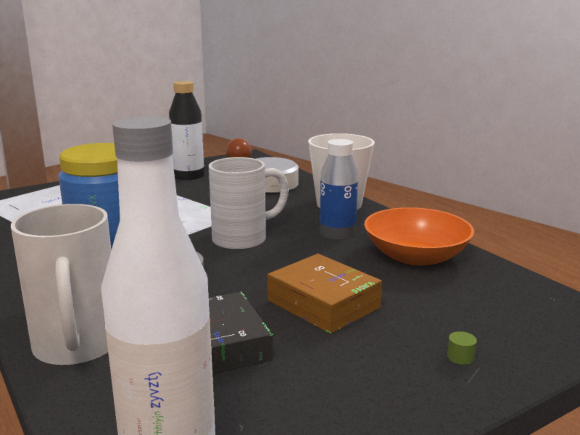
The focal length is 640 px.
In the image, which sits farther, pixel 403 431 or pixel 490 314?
pixel 490 314

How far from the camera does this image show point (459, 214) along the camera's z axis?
2.87 meters

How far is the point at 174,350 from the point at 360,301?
0.27 m

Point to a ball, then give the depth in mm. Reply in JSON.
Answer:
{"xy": [238, 148], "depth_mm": 1053}

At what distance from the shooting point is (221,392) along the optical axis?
1.617 ft

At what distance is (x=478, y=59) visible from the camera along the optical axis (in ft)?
9.13

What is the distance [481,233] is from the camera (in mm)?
2670

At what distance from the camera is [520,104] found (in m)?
2.70

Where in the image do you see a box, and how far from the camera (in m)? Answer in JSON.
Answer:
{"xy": [324, 292], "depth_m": 0.582}

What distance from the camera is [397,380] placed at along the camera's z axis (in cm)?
50.7

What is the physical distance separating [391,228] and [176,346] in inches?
17.95

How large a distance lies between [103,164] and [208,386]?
0.25 m

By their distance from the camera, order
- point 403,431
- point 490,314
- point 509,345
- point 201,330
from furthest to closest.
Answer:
point 490,314 → point 509,345 → point 403,431 → point 201,330

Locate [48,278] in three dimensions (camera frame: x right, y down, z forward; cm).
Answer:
(-19.0, 4.7, 49.8)

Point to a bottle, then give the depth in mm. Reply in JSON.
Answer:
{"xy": [155, 295], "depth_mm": 338}

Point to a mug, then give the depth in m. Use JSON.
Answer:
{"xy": [63, 261], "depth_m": 0.481}

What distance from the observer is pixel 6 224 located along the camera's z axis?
32.24 inches

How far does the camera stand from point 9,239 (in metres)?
0.77

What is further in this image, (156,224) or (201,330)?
(201,330)

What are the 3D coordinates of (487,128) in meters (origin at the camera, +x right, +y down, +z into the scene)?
(0.883, -0.397, 2.839)

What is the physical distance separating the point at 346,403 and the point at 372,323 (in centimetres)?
12.2
